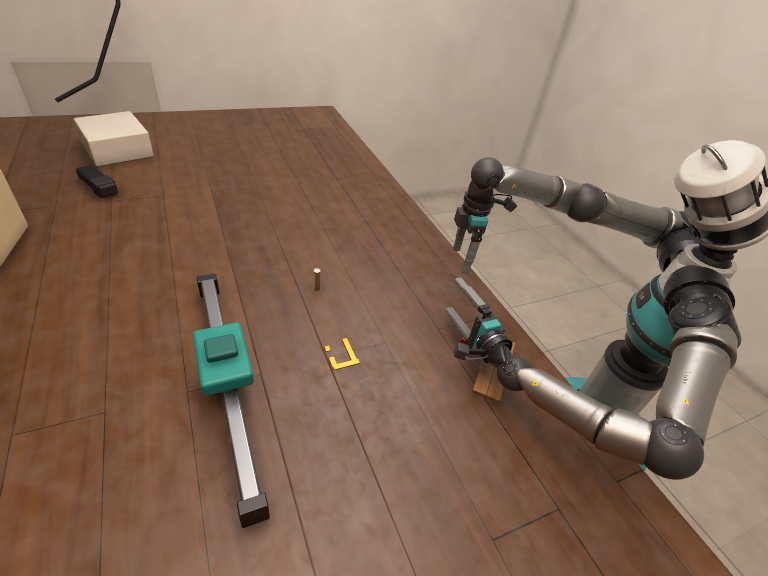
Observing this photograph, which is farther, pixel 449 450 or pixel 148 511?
pixel 449 450

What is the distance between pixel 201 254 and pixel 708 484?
194.1cm

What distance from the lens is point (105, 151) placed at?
1.43 m

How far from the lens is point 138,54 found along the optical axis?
1905 mm

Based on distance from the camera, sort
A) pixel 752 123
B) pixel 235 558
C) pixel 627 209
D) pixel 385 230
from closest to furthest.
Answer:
pixel 235 558 < pixel 627 209 < pixel 385 230 < pixel 752 123

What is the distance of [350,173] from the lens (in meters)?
1.61

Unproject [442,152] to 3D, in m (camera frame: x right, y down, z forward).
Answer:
(0.377, -0.874, 2.869)

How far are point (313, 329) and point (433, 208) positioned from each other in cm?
207.3

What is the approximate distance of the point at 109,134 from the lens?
56.47 inches

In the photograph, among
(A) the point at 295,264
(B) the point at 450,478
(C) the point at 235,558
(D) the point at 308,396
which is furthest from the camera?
(A) the point at 295,264

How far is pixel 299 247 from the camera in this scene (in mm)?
1247

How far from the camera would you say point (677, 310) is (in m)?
0.86

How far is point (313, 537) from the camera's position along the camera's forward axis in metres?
0.70

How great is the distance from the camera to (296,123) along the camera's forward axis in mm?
1891

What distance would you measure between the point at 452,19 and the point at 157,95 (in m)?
1.52

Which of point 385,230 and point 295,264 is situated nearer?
point 295,264

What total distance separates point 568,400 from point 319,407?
45.8 centimetres

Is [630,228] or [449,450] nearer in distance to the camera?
[449,450]

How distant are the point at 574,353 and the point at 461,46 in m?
1.74

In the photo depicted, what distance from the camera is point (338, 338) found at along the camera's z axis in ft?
3.31

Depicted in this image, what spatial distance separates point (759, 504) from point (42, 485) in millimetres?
2170

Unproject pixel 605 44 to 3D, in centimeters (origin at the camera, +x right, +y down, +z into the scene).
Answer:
(120.6, -132.6, 242.3)

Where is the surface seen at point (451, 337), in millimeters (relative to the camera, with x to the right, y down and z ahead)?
(160, 117, 1052)
